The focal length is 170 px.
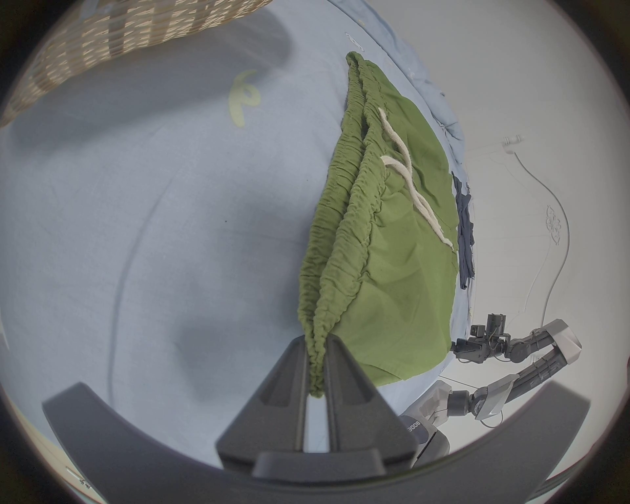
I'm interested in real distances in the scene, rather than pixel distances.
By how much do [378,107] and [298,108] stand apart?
85 mm

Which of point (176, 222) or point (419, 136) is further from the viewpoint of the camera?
point (419, 136)

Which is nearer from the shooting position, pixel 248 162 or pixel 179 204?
pixel 179 204

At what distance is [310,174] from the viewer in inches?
4.28

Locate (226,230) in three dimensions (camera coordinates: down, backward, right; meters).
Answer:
(-0.011, -0.077, -0.043)

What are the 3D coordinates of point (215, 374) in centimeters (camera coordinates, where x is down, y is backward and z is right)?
(6.3, -6.7, -5.2)

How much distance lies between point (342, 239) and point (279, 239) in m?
0.04

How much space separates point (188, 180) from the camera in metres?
0.07

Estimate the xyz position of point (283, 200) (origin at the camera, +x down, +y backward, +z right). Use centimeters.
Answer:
(-3.0, -9.6, -1.9)

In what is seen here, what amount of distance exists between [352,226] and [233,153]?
7.9 cm

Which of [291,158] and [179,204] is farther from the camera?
[291,158]

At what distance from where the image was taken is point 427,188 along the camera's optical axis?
198mm

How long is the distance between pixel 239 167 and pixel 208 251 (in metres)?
0.05

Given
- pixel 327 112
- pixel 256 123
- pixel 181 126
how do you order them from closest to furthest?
pixel 181 126 → pixel 256 123 → pixel 327 112

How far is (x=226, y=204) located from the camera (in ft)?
0.25

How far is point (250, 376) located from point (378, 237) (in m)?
0.12

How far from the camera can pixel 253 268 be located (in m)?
0.09

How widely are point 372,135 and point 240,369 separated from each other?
0.18m

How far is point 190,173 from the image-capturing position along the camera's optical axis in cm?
6.6

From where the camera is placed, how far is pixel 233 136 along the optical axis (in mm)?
78

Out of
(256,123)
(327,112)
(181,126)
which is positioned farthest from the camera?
(327,112)

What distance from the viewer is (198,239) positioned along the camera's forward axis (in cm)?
6.9

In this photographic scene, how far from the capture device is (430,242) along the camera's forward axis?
20.5cm
